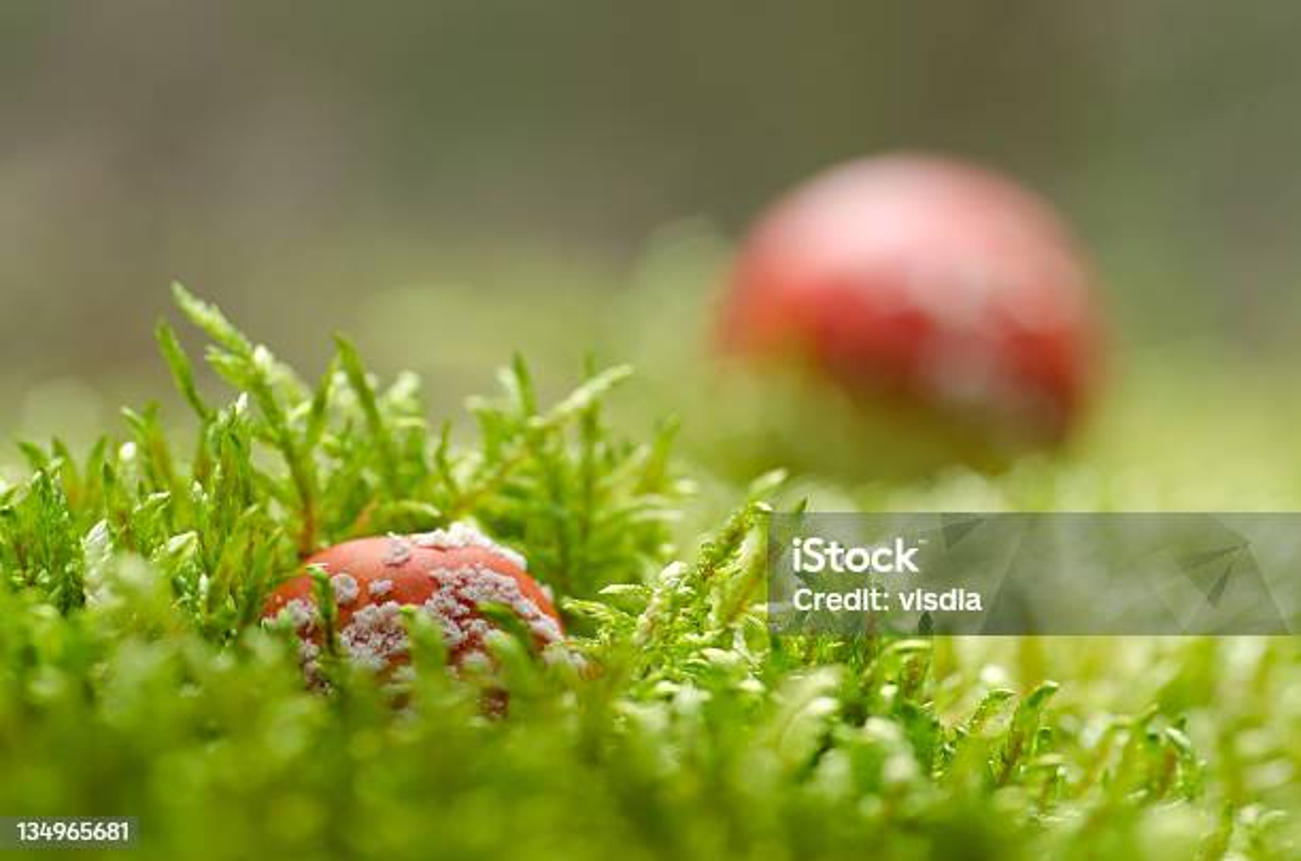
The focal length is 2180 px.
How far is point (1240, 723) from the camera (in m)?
0.238
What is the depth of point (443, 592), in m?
0.196
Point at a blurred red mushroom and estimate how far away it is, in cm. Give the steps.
Pixel: (923, 292)
Opposite edges: (745, 245), (1093, 339)
Size in the image = sqrt((1093 - 745)^2 + (339 - 245)^2) = 360 px
Actual size: about 6.6 cm
Distance = focal length * actual size / size in the image = 2180 * 6.6 / 360 = 40.0 cm
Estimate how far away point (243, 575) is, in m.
0.199
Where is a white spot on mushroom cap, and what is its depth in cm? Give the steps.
Pixel: (466, 538)
Opposite edges: (413, 536), (526, 560)
Size in the image = sqrt((526 - 413)^2 + (560 - 536)^2) = 116 px
Actual size: about 1.1 cm
Distance = focal length * actual size / size in the image = 2180 * 1.1 / 116 = 20.7 cm
